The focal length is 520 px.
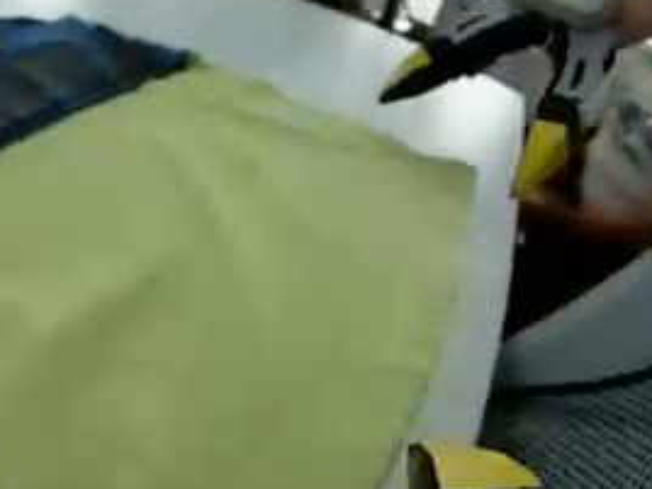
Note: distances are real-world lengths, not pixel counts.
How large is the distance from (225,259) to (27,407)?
0.370 feet

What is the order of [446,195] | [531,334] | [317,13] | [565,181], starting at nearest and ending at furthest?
[531,334], [446,195], [317,13], [565,181]

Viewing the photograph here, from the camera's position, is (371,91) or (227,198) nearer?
(227,198)

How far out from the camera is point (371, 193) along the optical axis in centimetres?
31.4

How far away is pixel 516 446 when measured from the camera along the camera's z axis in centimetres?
19.9

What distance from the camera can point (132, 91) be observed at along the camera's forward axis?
321mm

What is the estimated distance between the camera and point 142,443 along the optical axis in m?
0.15

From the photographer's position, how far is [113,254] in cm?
21.0

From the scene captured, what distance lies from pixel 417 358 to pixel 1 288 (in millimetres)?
178

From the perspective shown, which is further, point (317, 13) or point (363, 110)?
point (317, 13)

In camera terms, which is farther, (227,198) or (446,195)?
(446,195)

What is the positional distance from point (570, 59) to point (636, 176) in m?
0.76

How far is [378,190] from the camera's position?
1.046 ft

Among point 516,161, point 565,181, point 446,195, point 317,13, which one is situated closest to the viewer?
point 446,195

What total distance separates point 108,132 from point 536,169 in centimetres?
25.6

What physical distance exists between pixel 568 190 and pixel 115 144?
1059 mm

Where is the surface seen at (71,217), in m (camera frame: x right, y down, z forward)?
(-0.115, -0.012, 0.215)

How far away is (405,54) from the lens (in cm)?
60.0

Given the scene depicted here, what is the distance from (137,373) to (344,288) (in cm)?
10.6

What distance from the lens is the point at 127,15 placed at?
448mm

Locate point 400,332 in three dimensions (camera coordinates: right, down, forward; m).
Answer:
(0.035, 0.039, 0.232)

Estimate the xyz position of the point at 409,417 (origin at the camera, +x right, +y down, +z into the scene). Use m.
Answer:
(0.036, 0.068, 0.198)

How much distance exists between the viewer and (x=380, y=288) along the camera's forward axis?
0.823 feet
